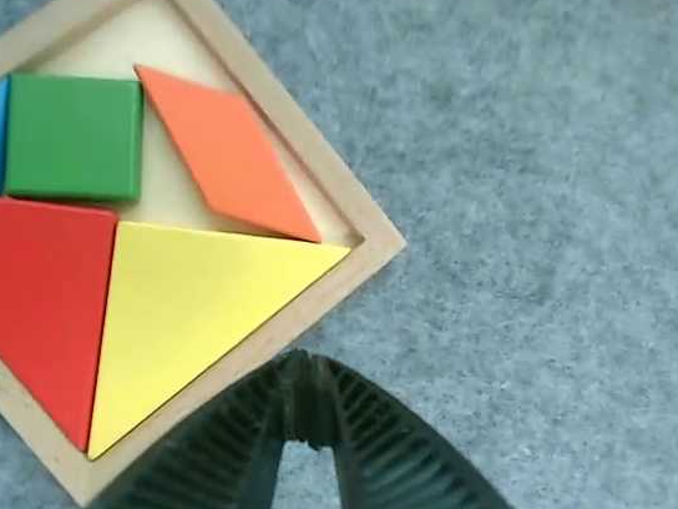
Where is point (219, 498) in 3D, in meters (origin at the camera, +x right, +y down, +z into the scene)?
(-0.018, 0.036, 0.083)

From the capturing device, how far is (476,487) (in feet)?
0.283

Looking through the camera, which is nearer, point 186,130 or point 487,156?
point 186,130

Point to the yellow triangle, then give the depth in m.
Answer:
[196, 312], 0.162 m

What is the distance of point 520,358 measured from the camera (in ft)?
0.605

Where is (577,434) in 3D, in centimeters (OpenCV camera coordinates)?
(7.9, 6.0, 18.6)

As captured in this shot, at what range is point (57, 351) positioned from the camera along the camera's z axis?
15.6cm

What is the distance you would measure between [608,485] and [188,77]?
190 millimetres

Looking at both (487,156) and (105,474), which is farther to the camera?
(487,156)

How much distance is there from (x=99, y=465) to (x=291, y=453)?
54 millimetres

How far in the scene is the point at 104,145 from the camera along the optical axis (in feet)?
0.529

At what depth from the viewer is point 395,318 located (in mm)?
180

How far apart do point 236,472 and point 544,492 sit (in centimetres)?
13.4

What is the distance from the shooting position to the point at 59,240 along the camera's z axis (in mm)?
158

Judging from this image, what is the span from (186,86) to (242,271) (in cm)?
5.7

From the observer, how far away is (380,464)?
0.300 ft

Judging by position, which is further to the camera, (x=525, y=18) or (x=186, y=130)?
(x=525, y=18)

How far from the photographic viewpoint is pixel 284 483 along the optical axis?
0.564ft
